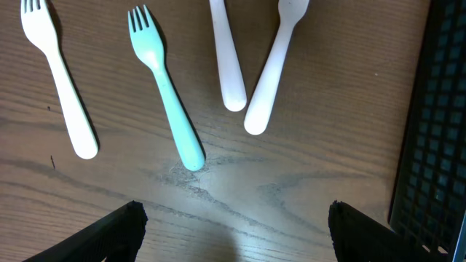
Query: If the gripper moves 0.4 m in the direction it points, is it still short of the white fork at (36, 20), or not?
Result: No
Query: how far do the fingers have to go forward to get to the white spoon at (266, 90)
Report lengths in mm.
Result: 144 mm
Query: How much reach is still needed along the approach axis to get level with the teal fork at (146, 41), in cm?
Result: 15.0 cm
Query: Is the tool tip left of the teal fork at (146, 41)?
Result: No
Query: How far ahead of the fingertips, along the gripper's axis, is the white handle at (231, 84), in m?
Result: 0.142 m
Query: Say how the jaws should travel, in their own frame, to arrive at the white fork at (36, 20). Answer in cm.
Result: Left: 17.4 cm / up: 6.9 cm / forward: 15.6 cm
